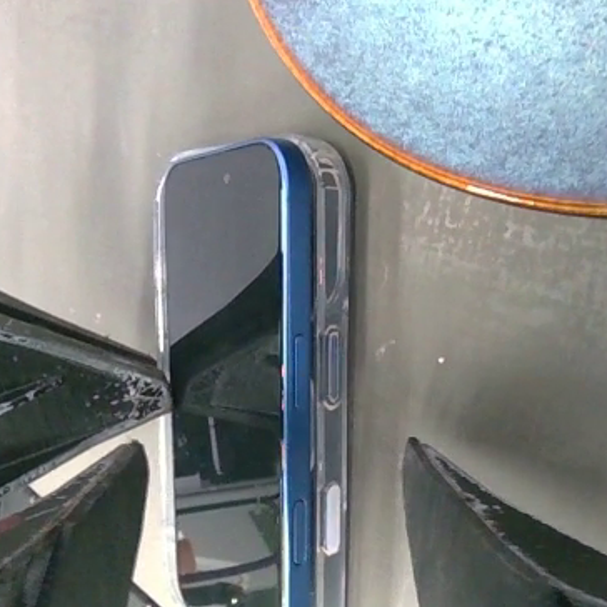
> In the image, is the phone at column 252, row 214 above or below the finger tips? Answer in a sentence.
The phone at column 252, row 214 appears above the finger tips in the image.
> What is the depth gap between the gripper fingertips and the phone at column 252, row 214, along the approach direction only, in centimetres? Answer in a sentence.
To be level with the phone, the gripper must still advance 5.4 cm.
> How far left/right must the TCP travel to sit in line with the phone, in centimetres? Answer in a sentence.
The left/right gap between the gripper fingers and the phone measures 0.6 cm left.
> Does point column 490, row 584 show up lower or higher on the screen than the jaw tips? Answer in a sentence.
Point column 490, row 584 is lower in the picture.
